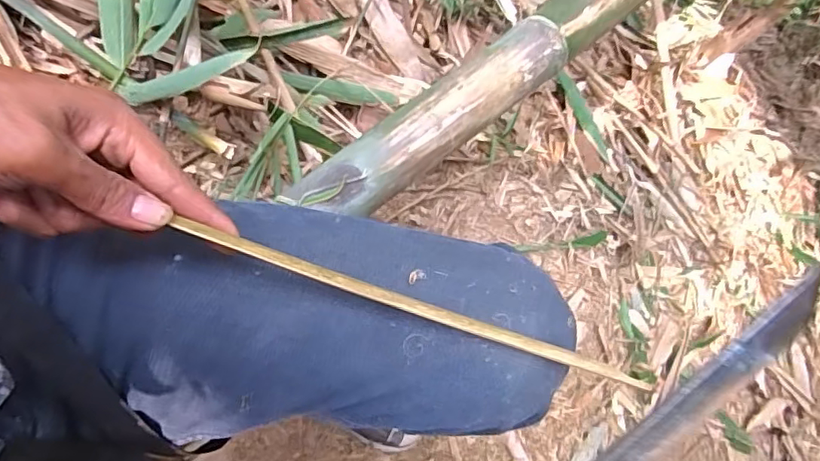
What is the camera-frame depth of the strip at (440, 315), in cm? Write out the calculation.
Opposite edges: (169, 220), (653, 387)
Actual size parallel to the image plane: about 27.0 cm
Apparent size = sqrt((653 - 169)^2 + (387 - 220)^2) = 512 px
Focal length: about 570 px
Distance from the camera = focal length * actual size / apparent size = 570 * 27.0 / 512 = 30.1 cm
